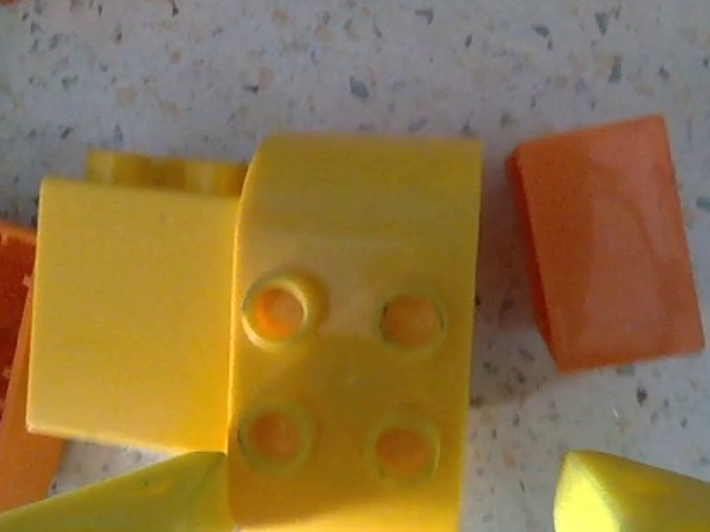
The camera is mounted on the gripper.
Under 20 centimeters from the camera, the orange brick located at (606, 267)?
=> yes
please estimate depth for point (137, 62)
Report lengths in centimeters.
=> Estimated at 12.7 centimeters.
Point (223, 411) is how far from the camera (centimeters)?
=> Looks like 9.6 centimeters.
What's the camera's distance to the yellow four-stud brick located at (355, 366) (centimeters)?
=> Close to 8.4 centimeters.
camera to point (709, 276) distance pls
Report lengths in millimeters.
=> The depth is 113 millimeters.
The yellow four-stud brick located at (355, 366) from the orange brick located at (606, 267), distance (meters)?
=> Straight line: 0.035 meters.
